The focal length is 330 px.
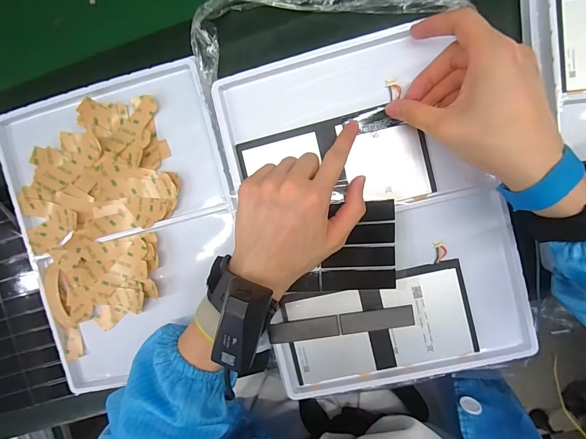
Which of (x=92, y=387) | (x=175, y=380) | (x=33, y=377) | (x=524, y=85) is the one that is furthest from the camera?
(x=33, y=377)

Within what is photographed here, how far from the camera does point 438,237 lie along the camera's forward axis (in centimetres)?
31.6

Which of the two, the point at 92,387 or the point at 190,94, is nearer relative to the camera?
the point at 190,94

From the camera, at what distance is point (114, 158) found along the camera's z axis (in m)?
0.348

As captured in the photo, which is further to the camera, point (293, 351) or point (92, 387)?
point (92, 387)

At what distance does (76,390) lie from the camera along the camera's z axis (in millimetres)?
377

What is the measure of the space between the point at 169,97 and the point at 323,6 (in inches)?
7.20

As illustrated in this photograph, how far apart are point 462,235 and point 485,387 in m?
0.185

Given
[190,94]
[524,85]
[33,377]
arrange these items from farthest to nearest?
[33,377], [190,94], [524,85]

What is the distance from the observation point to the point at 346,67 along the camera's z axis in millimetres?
348

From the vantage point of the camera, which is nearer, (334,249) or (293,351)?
(334,249)

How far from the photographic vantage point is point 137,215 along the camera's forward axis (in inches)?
14.06

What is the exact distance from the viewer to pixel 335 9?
334mm

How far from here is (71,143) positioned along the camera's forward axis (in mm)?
355

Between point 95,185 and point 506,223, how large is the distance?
0.405 metres

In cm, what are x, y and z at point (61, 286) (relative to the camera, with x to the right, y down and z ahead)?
(-25.3, 7.4, 36.5)

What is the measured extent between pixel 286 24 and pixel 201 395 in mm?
365

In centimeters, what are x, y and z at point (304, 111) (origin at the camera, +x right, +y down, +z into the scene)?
(1.3, -11.6, 35.7)

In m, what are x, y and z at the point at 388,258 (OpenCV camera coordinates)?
(0.091, 0.037, 0.317)

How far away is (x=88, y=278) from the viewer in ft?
1.177

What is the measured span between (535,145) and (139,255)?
0.364m

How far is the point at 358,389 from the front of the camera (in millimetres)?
331

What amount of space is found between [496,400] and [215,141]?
1.297 ft
